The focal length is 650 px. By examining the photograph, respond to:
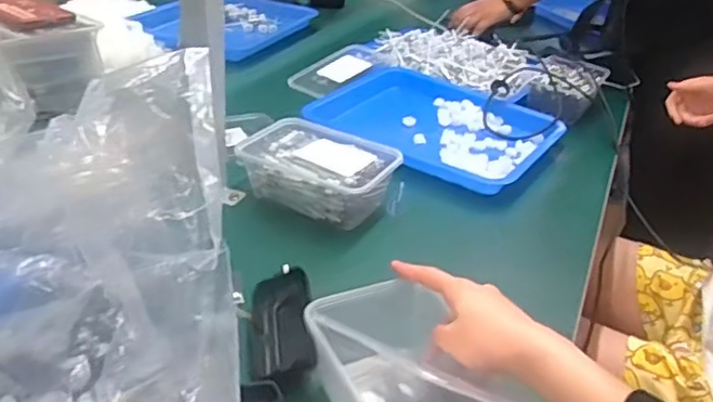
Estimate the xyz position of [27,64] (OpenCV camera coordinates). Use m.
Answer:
(-0.397, -0.170, 0.839)

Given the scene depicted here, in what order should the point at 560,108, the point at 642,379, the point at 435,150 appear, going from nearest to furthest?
the point at 642,379 < the point at 435,150 < the point at 560,108

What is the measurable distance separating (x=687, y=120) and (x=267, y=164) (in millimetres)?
675

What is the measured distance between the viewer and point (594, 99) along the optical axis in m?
1.01

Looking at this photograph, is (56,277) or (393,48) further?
(393,48)

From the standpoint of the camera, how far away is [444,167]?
33.71 inches

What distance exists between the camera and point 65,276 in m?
0.49

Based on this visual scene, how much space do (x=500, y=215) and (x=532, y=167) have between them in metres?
0.09

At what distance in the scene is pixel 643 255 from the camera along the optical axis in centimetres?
100.2

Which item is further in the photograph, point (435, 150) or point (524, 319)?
point (435, 150)

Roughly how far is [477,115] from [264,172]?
1.263 ft

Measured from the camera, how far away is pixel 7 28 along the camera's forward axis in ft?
2.83

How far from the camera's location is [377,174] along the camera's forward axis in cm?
74.4

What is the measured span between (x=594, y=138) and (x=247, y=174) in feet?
1.69

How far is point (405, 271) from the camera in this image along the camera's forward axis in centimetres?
55.7

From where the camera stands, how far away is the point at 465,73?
108.8 cm

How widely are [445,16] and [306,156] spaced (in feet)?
2.21

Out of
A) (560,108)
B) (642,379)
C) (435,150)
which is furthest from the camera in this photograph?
(560,108)

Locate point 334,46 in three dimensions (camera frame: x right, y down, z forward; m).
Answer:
(-0.037, -0.281, 1.168)

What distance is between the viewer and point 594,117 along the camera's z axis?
976 mm

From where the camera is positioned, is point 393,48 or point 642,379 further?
point 393,48

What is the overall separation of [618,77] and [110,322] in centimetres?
101.9

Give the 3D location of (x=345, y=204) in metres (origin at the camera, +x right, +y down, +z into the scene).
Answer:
(-0.010, 0.002, 0.719)
